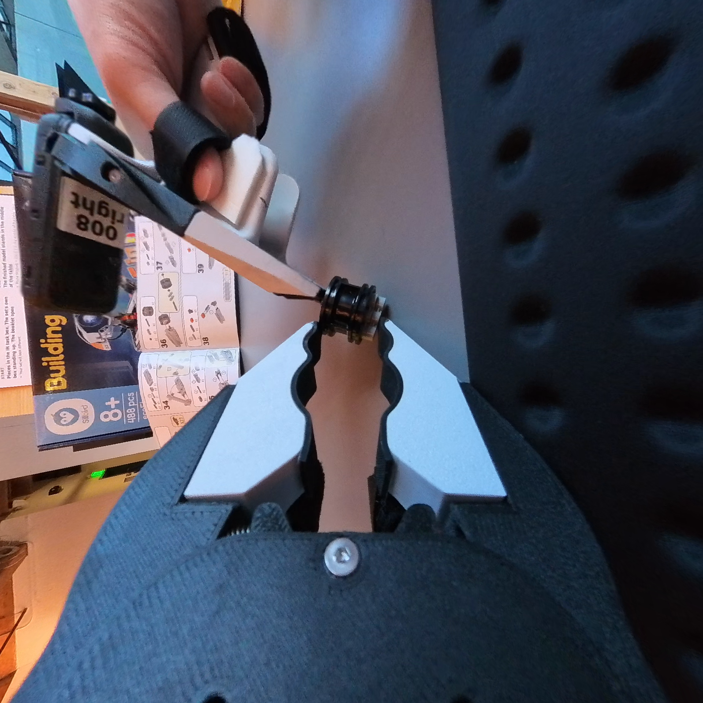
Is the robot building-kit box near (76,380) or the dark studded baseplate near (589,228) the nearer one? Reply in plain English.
Checking the robot building-kit box near (76,380) against the dark studded baseplate near (589,228), the one with less depth is the dark studded baseplate.
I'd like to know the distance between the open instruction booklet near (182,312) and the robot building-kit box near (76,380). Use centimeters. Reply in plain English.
The distance from the open instruction booklet near (182,312) to the robot building-kit box near (76,380) is 14.5 cm.
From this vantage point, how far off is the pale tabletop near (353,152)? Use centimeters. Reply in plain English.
Measured from the camera, the pale tabletop near (353,152) is 16.9 cm away.
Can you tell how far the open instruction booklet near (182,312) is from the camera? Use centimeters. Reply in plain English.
The open instruction booklet near (182,312) has a depth from the camera of 39.7 cm.
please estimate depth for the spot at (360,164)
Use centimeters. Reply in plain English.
The spot at (360,164) appears at a camera distance of 16.4 cm.
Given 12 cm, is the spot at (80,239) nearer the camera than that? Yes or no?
no
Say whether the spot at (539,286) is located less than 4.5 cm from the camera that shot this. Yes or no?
no
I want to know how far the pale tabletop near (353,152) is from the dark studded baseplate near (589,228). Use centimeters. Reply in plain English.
The actual distance between the pale tabletop near (353,152) and the dark studded baseplate near (589,228) is close to 14.6 cm.
